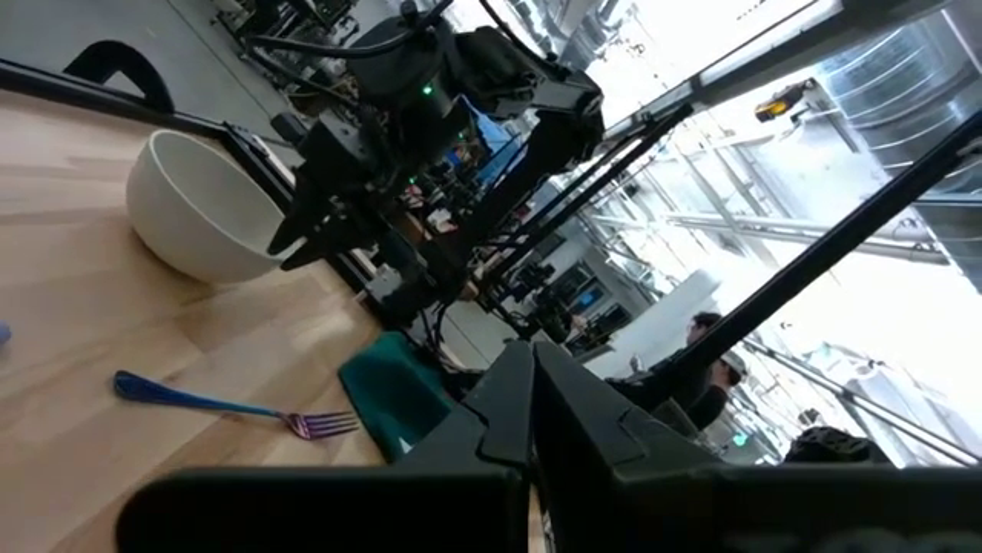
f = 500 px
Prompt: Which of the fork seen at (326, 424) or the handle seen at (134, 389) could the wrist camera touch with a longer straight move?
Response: the fork

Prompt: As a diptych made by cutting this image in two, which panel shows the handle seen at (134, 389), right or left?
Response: left

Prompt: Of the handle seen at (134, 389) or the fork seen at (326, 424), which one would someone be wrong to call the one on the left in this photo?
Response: the fork

